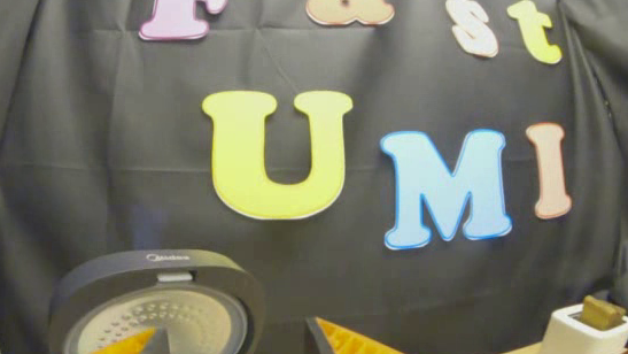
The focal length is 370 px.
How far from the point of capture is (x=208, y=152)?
0.785 metres

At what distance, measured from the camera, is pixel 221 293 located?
0.346 meters

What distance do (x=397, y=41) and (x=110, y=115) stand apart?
0.783 metres

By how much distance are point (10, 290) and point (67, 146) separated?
43.9 centimetres

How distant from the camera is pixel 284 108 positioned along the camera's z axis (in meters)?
0.843

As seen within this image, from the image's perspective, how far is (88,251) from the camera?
69.0cm

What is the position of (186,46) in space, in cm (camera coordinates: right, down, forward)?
(-31.0, -37.1, 82.1)

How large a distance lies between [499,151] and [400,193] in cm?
33.8

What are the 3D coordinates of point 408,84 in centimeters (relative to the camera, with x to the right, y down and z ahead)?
(25.6, -26.7, 91.8)

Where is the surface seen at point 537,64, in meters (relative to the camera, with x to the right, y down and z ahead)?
(0.779, -0.388, 1.015)

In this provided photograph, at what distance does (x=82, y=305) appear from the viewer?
9.95 inches

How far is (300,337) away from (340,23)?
2.960 ft

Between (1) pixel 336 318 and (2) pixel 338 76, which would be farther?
(2) pixel 338 76

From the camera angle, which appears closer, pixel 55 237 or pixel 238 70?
pixel 55 237

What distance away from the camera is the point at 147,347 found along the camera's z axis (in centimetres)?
12.4

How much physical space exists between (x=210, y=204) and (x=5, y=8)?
0.827 metres

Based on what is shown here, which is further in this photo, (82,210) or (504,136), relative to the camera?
(504,136)

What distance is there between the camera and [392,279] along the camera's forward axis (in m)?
0.839

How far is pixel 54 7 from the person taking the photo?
29.11 inches

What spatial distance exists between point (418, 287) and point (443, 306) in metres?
0.103

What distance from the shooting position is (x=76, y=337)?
0.860 ft
